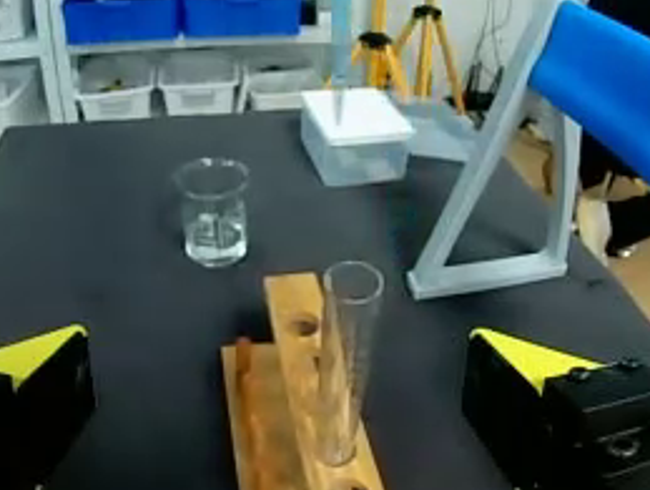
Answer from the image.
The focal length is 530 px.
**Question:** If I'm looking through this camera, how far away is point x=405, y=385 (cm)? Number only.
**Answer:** 39.5

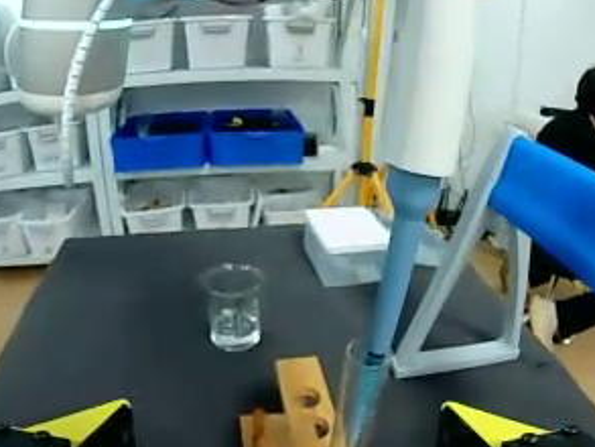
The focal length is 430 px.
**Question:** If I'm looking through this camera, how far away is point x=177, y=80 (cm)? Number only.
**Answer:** 172.9

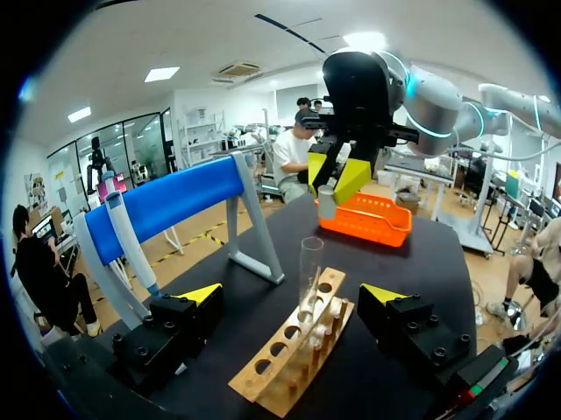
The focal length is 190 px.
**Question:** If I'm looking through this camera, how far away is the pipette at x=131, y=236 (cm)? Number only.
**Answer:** 15.4

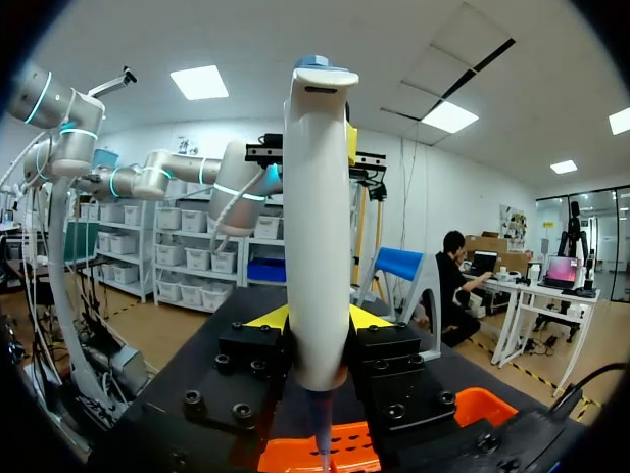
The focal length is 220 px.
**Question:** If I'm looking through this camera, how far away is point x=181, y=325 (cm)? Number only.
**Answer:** 180.2

